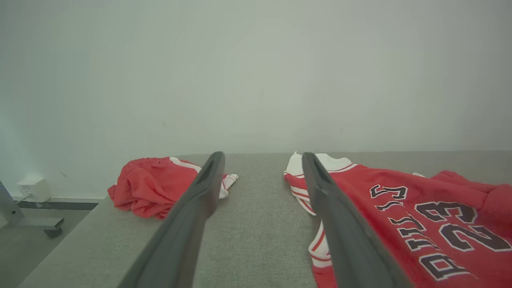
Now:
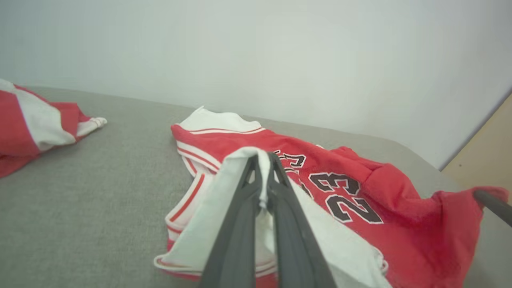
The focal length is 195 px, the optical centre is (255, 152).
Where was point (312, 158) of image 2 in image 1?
[415, 189]
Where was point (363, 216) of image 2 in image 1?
[486, 244]
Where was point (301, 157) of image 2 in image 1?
[402, 189]
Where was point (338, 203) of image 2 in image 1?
[454, 232]
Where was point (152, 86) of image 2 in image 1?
[248, 138]
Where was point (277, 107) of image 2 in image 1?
[358, 136]
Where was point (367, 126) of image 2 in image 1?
[471, 136]
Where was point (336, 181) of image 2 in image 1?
[446, 209]
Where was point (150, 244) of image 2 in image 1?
[297, 269]
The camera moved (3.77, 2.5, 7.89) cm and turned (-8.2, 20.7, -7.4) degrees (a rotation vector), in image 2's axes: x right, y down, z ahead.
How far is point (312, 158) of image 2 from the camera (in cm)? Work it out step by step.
Match in image 1: (415, 189)
Lens distortion: too large to triangulate
Depth by eye ≈ 30.2 cm
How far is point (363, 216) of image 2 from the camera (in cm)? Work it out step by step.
Match in image 1: (486, 244)
Lens distortion: too large to triangulate
Depth by eye ≈ 24.8 cm
